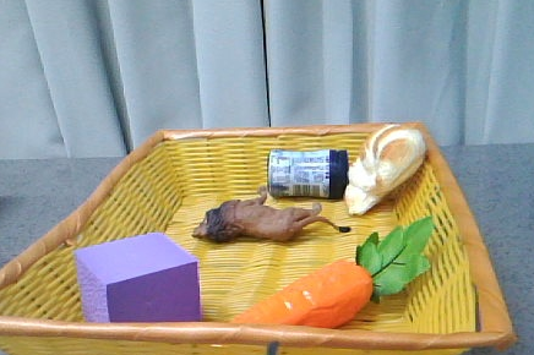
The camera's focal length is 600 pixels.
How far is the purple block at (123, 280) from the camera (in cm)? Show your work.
Physical size ~ 7.1 cm
Edges: (80, 283), (198, 275)
Size in the image = sqrt((198 - 80)**2 + (283 - 275)**2) = 118 px
Distance from the camera = focal length * physical size / size in the image = 600 * 7.1 / 118 = 36.1 cm
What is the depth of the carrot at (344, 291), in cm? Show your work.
Physical size ~ 3.6 cm
Edges: (328, 264), (357, 312)
Size in the image = sqrt((357 - 328)**2 + (312 - 264)**2) = 56 px
Distance from the camera = focal length * physical size / size in the image = 600 * 3.6 / 56 = 38.6 cm
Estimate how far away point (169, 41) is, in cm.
74.3
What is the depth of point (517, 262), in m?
0.488
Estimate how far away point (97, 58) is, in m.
0.754
